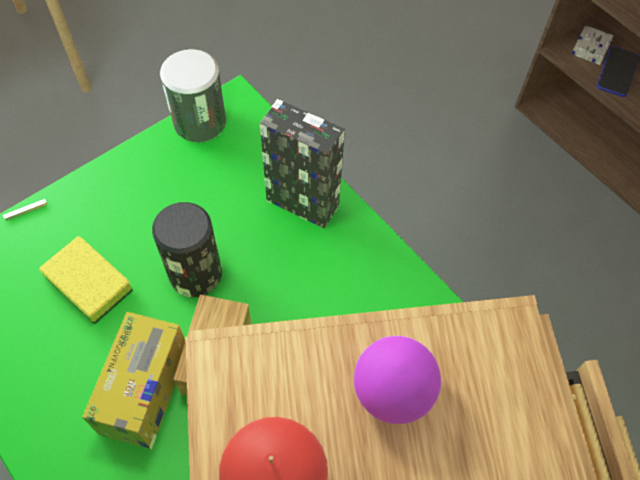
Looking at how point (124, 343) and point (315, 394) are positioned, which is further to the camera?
point (124, 343)

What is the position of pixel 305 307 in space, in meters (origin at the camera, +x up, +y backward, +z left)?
(-0.082, -0.886, 0.018)

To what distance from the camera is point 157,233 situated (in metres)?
0.793

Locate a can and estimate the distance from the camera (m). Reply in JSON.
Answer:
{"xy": [188, 248], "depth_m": 0.786}

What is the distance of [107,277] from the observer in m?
0.873

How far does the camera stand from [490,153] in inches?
76.14

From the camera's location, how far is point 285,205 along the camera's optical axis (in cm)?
94.2

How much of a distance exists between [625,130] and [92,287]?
5.236 ft

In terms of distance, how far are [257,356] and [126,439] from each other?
306 millimetres

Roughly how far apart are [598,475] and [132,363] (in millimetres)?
466

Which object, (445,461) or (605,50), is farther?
(605,50)

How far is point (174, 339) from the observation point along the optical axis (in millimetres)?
788

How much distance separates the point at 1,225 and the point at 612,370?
1.324 meters

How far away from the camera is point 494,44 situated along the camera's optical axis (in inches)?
83.71

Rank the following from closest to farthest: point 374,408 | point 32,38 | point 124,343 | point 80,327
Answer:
point 374,408 < point 124,343 < point 80,327 < point 32,38

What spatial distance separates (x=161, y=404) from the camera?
0.797 meters

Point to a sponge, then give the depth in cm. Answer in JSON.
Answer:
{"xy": [86, 279], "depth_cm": 87.1}

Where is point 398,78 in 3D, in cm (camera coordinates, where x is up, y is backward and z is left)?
(45.7, -205.6, -22.2)

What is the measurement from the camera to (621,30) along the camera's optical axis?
1.847 m
